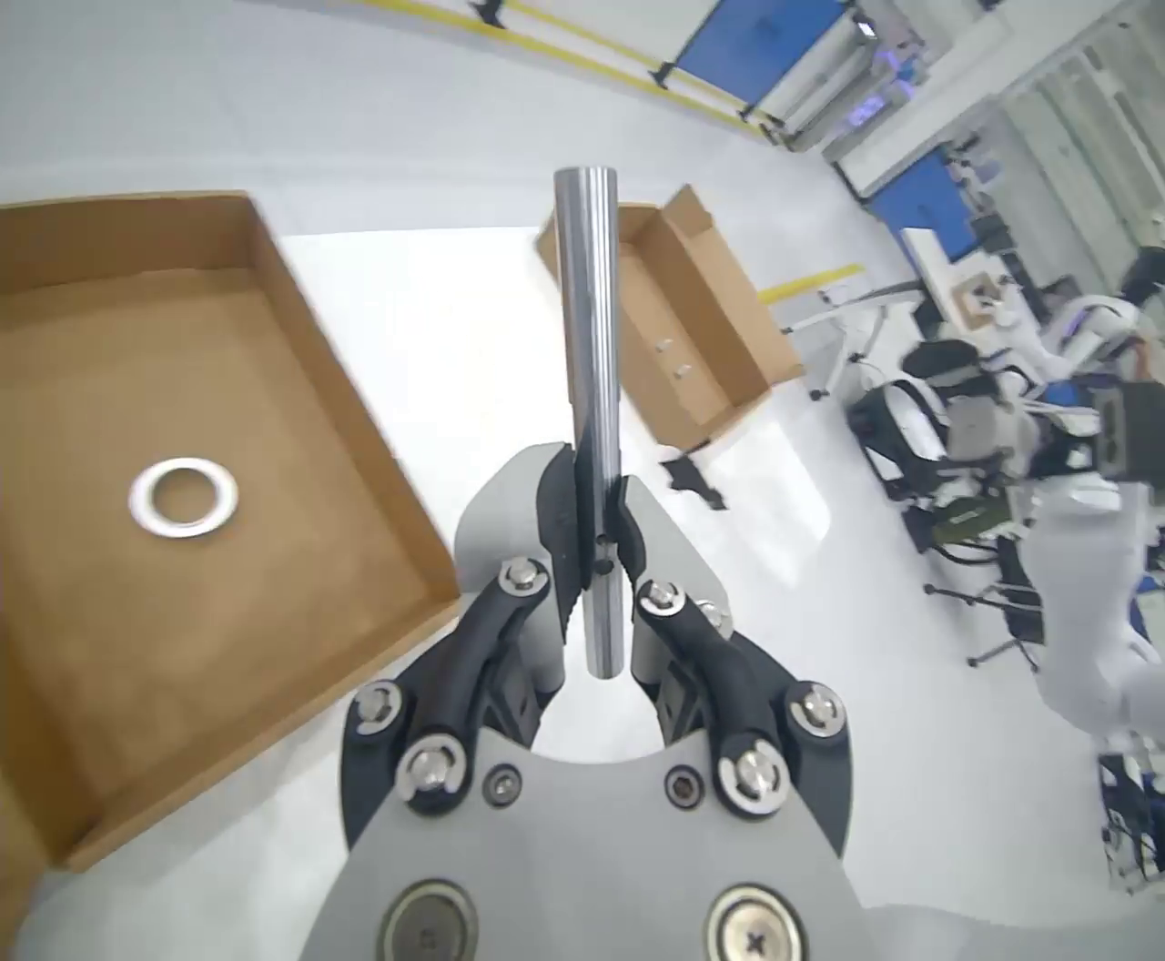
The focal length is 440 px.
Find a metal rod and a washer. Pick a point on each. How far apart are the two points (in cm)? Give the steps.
Metal rod: pixel (584, 191), depth ≈ 9.9 cm
Washer: pixel (143, 509), depth ≈ 25.9 cm
Difference across the image ≈ 28.3 cm
Depth difference = 25.9 - 9.9 = 16.0 cm
Distance = √(difference across the image² + depth difference²) = √(28.3² + 16.0²) = 32.5 cm
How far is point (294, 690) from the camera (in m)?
0.268
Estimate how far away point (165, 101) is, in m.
0.970
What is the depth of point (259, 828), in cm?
24.2
